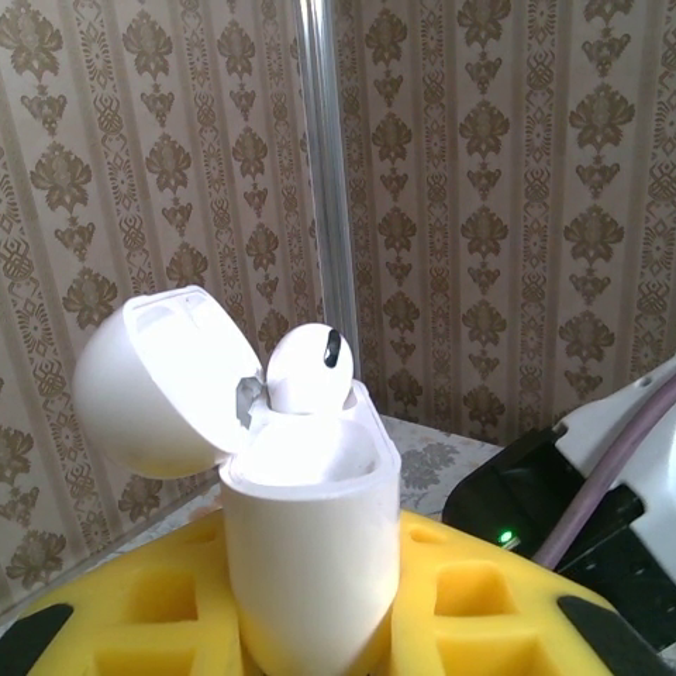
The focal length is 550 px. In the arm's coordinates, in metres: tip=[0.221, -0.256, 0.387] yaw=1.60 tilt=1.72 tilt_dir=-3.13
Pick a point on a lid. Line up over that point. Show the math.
Lid: pixel (165, 366)
Going straight down, the gripper lands at: (313, 539)
Error right in the picture: about -0.013 m
Error up in the picture: about -0.021 m (measured in the arm's xy plane; from this camera angle, the point appears above the landing spot)
Picture right, in the arm's axes = (cos(yaw), sin(yaw)) = (cos(1.60), sin(1.60)) = (-0.029, 1.000)
Picture up, in the arm's axes = (-sin(yaw), cos(yaw)) = (-1.000, -0.029)
Move = error right * picture right + error up * picture up = -0.013 * (-0.029, 1.000) + (-0.021) * (-1.000, -0.029) = (0.021, -0.012) m
New position = tip + move = (0.221, -0.256) + (0.021, -0.012) = (0.242, -0.268) m
Distance to move = sqrt(0.021^2 + (-0.012)^2) = 0.024 m
Lined up already (within 0.02 m)? 0.024 >= 0.02, so no
